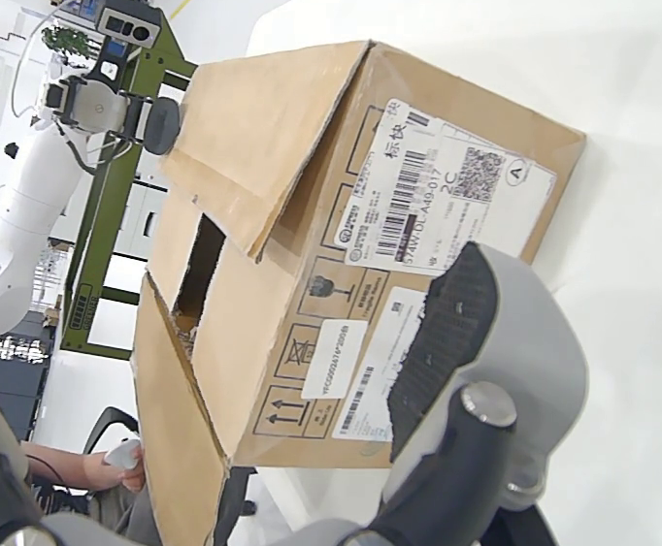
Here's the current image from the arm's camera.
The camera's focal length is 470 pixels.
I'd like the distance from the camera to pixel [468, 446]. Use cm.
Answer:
7.6 centimeters
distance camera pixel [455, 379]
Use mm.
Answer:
87 millimeters
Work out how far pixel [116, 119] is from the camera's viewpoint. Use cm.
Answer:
44.1 centimeters
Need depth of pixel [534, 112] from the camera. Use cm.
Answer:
27.5 centimeters
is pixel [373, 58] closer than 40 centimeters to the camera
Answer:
yep
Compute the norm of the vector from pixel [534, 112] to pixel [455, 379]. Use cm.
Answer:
23.4 centimeters
